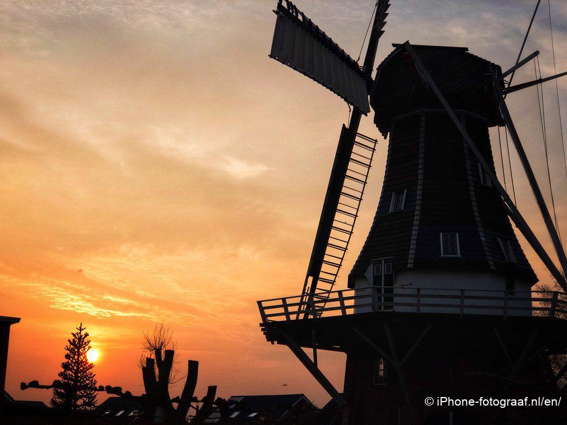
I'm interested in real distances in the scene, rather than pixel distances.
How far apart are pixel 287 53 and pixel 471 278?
33.5 feet

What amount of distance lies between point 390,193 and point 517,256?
519 cm

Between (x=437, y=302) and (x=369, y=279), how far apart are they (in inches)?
106

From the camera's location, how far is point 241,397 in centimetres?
6739

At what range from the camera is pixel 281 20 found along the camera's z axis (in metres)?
23.9

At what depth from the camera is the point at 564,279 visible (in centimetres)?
2217

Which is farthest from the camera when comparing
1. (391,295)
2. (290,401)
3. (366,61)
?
(290,401)

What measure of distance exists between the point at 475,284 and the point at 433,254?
1733 millimetres

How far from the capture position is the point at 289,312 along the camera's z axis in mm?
22671

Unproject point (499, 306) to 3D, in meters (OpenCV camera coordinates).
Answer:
(7.22, 3.13, 21.77)

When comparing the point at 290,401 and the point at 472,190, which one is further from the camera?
the point at 290,401

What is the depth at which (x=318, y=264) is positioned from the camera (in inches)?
1028

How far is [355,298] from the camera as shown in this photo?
20663 millimetres

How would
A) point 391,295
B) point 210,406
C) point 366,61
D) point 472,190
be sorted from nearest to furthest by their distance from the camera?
point 210,406, point 391,295, point 472,190, point 366,61

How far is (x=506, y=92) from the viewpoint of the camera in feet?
84.2

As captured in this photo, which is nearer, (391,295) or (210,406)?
(210,406)

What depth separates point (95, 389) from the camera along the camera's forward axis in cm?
1035

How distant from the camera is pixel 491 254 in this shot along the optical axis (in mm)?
22518

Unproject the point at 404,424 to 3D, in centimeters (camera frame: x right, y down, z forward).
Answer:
(405, 708, 2177)

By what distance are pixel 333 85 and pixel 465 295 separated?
9448 mm

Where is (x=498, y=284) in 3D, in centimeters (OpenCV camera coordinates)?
(741, 247, 2239)

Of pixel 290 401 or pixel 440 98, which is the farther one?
pixel 290 401

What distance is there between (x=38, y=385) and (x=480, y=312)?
16.1m
